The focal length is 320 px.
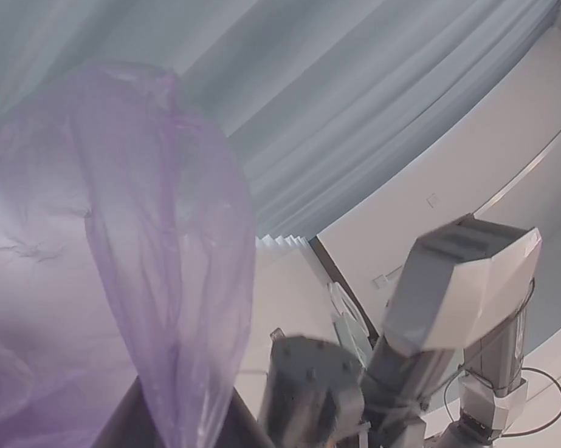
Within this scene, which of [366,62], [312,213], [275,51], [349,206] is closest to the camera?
[275,51]

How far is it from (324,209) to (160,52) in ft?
4.977

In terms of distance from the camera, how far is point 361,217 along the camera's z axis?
225.7 centimetres

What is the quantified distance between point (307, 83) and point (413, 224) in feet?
5.831

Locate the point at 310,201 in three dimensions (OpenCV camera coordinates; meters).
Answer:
(0.137, -0.099, 1.474)

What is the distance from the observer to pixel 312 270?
2.069m

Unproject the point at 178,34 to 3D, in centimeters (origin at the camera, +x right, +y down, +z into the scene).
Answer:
(-10.9, -22.6, 32.0)

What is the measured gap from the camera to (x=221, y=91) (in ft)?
1.643

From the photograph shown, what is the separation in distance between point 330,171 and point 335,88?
1.869 feet

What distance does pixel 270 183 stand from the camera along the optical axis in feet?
3.248

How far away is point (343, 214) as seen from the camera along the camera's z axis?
2.272m

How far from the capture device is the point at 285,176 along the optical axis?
1.023m

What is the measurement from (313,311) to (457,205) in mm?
1259

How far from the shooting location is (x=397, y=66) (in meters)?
0.794

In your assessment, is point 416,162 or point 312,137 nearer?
point 312,137

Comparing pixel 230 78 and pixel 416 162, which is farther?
pixel 416 162

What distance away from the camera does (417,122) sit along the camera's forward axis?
4.527ft

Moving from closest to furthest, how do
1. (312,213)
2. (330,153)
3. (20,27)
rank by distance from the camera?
(20,27) < (330,153) < (312,213)

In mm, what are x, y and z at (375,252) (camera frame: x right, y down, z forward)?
(662, 200, 2249)

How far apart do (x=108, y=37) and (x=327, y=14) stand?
356 millimetres

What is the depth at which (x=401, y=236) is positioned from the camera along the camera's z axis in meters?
2.216

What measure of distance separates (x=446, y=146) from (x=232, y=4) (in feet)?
7.050

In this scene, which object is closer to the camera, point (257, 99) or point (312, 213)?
point (257, 99)
